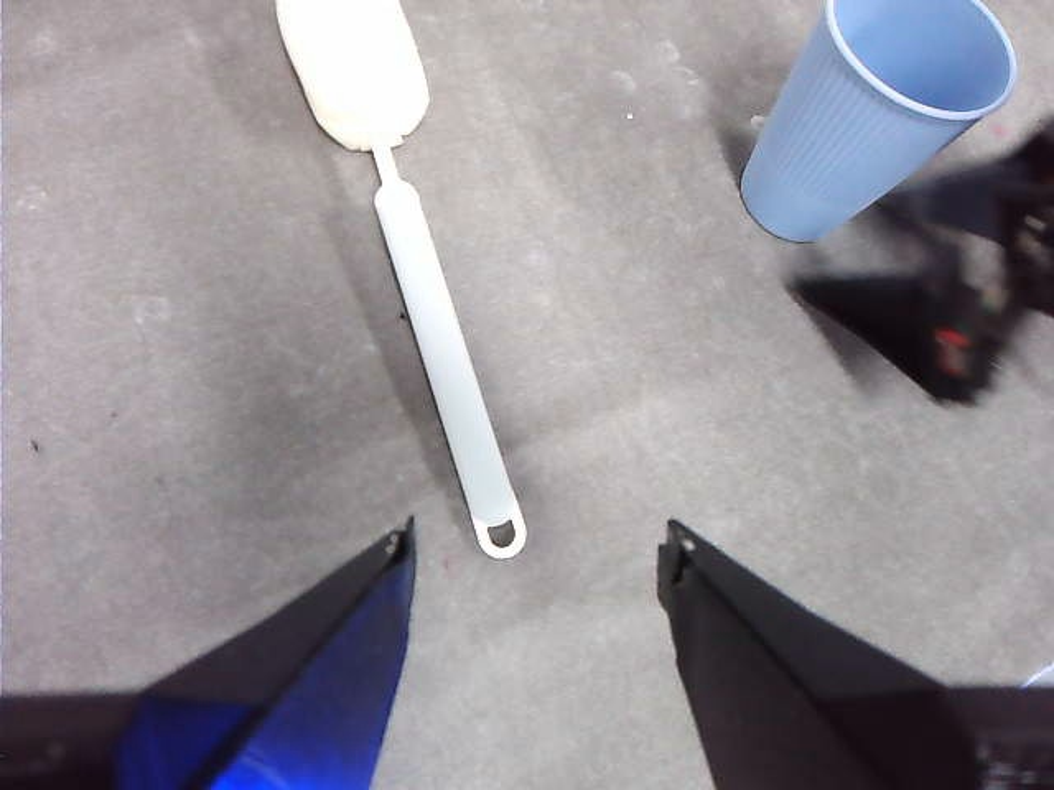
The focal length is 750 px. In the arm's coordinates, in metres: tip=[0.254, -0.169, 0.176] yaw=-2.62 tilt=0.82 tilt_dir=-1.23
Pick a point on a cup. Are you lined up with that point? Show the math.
Cup: at (873, 116)
Going straight down, the gripper lands at: (460, 655)
Offset right in the picture ≈ 0.137 m
Offset up in the picture ≈ 0.181 m
Picture right, in the arm's axes = (cos(yaw), sin(yaw)) = (cos(-2.62), sin(-2.62)) = (-0.867, -0.498)
Picture up, in the arm's axes = (-sin(yaw), cos(yaw)) = (0.498, -0.867)
Move = offset right × picture right + offset up × picture up = 0.137 × (-0.867, -0.498) + 0.181 × (0.498, -0.867) = (-0.029, -0.225) m
New position = tip + move = (0.254, -0.169) + (-0.029, -0.225) = (0.225, -0.394) m
Length of the move = √((-0.029)² + (-0.225)²) = 0.227 m
Lined up (within 0.02 m)? 0.227 ≥ 0.02, so no
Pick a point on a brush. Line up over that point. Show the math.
Brush: at (432, 315)
Going straight down, the gripper lands at: (460, 655)
Offset right in the picture ≈ -0.018 m
Offset up in the picture ≈ 0.131 m
Picture right, in the arm's axes = (cos(yaw), sin(yaw)) = (cos(-2.62), sin(-2.62)) = (-0.867, -0.498)
Picture up, in the arm's axes = (-sin(yaw), cos(yaw)) = (0.498, -0.867)
Move = offset right × picture right + offset up × picture up = -0.018 × (-0.867, -0.498) + 0.131 × (0.498, -0.867) = (0.081, -0.105) m
New position = tip + move = (0.254, -0.169) + (0.081, -0.105) = (0.335, -0.274) m
Length of the move = √(0.081² + (-0.105)²) = 0.133 m
Already lined up (within 0.02 m)? 0.133 ≥ 0.02, so no
